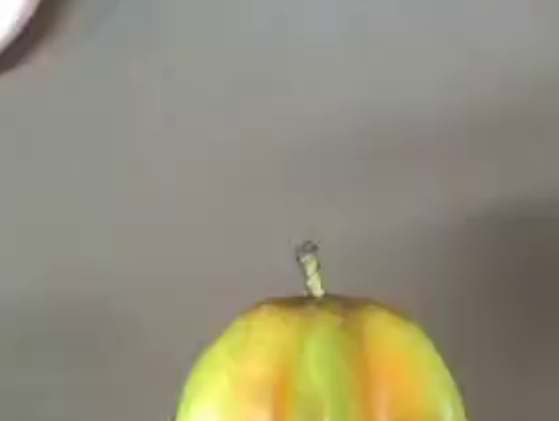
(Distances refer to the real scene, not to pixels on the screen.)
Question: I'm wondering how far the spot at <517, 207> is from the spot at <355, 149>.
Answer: I get 8.9cm.

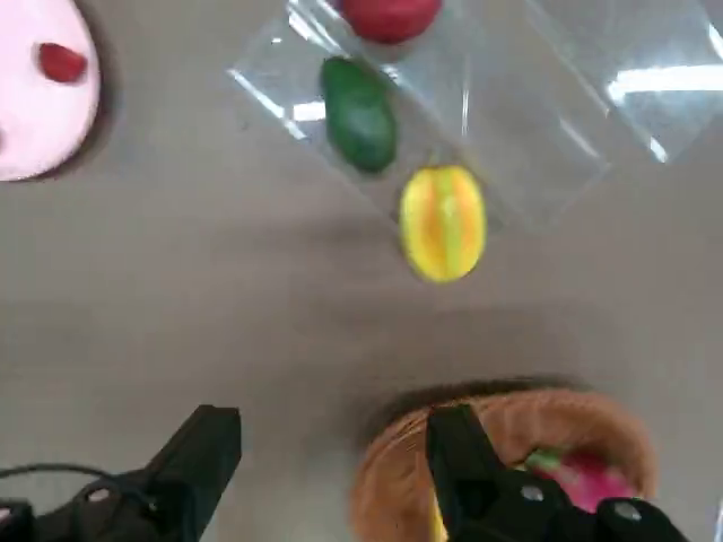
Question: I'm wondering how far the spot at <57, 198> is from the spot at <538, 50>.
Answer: I get 48.6cm.

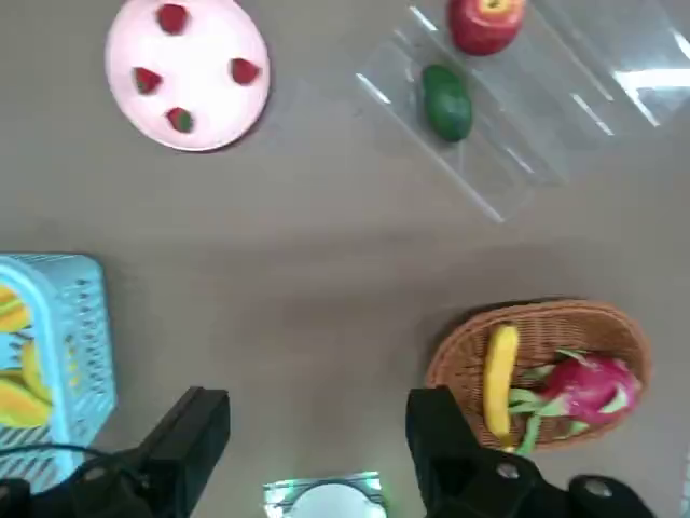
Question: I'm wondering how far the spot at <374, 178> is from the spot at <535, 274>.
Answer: I get 29.2cm.

